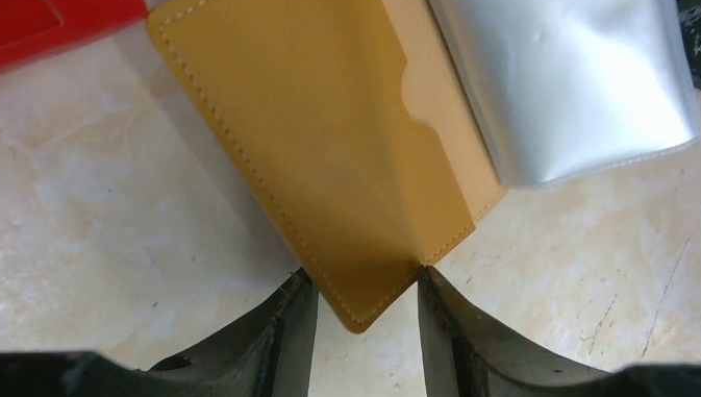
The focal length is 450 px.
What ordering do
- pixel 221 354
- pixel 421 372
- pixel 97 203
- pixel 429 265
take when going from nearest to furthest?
pixel 221 354 → pixel 97 203 → pixel 429 265 → pixel 421 372

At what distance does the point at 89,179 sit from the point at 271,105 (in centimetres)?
5.5

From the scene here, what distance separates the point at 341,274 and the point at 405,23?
0.076 metres

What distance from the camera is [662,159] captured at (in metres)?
0.196

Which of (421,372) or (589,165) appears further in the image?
(421,372)

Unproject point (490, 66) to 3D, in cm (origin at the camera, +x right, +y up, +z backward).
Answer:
(4.2, 3.9, -13.4)

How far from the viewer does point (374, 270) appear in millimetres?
138

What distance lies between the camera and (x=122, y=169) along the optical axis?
0.416 ft

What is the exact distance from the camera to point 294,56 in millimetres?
117

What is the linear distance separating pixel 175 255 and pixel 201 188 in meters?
0.022

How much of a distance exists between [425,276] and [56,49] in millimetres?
104

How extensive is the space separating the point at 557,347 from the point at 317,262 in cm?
13.8

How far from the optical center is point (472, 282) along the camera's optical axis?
177mm

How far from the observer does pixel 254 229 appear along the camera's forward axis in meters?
0.143

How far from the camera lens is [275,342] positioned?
0.084 metres

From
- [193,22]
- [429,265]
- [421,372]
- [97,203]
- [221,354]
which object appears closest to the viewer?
[221,354]

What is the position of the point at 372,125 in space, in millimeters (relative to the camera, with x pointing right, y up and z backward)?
(6, 21, -131)

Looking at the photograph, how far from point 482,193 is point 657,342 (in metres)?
0.158

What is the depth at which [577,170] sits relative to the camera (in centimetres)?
14.2

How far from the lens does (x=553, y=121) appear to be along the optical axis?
0.135 m

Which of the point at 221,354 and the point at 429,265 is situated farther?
the point at 429,265

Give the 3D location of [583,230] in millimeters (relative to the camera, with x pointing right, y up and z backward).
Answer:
(101, -14, -190)

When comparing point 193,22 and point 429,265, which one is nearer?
point 193,22
